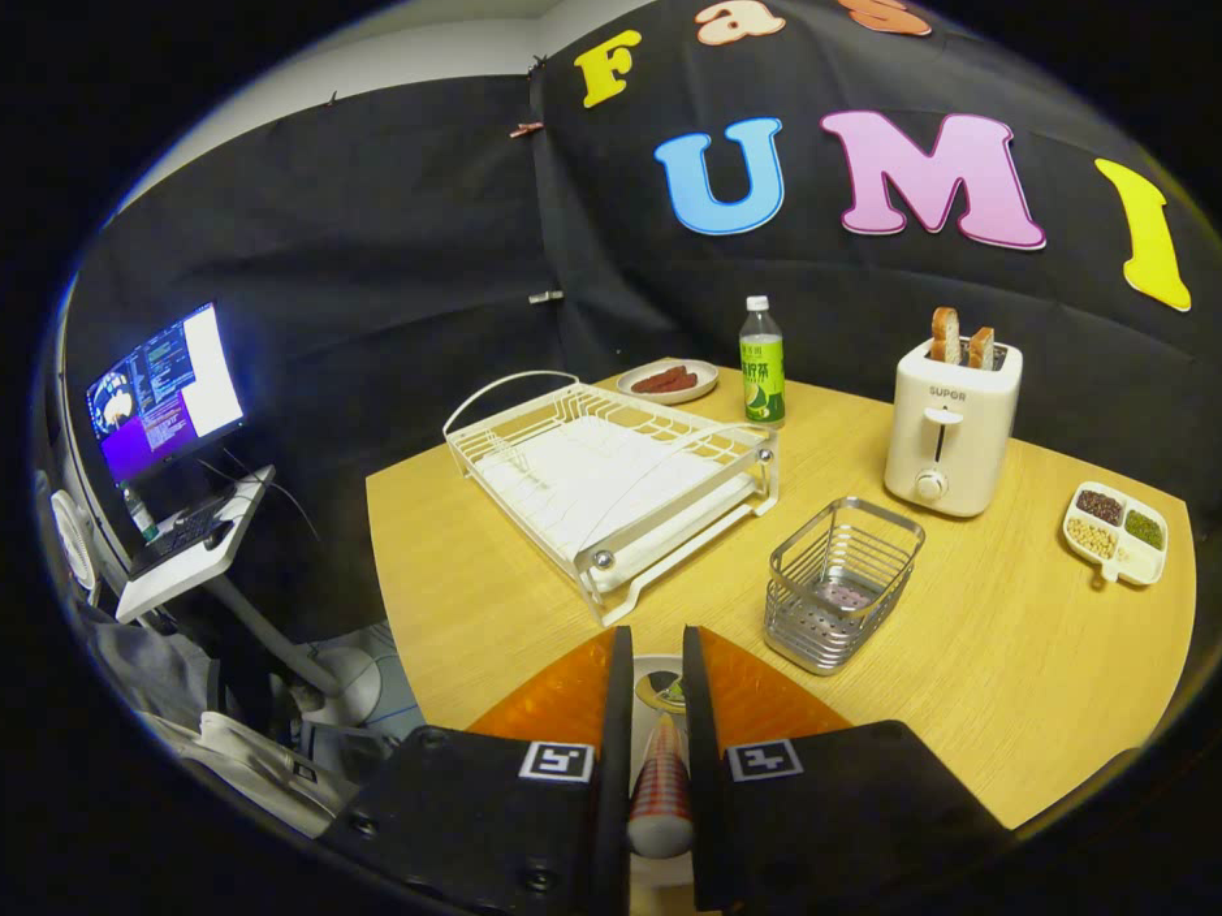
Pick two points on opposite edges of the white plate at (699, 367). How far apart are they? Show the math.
Physical size: about 19.9 cm
Edges: (617, 381), (716, 381)
Apparent size = 716 - 617 = 99 px
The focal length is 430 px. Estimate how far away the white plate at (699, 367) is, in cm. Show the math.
Depth = focal length * physical size / apparent size = 430 * 19.9 / 99 = 86.4 cm
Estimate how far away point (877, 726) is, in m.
0.07
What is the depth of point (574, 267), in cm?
104.8
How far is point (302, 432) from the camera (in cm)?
81.5
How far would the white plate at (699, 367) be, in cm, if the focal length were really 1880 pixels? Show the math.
Depth = focal length * physical size / apparent size = 1880 * 19.9 / 99 = 377.9 cm
